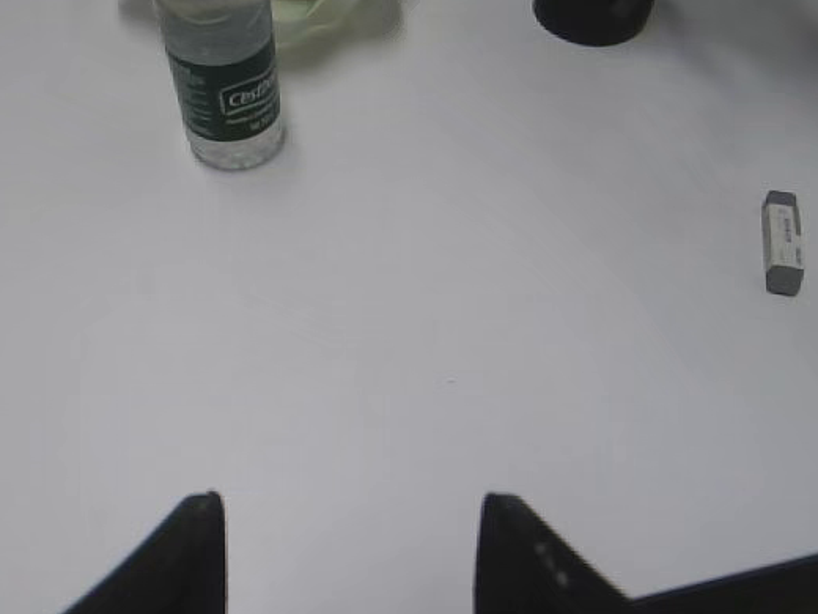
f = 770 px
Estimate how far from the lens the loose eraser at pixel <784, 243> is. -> ~0.418 metres
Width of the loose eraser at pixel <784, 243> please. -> ~0.020 metres
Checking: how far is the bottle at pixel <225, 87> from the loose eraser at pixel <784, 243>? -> ~0.309 metres
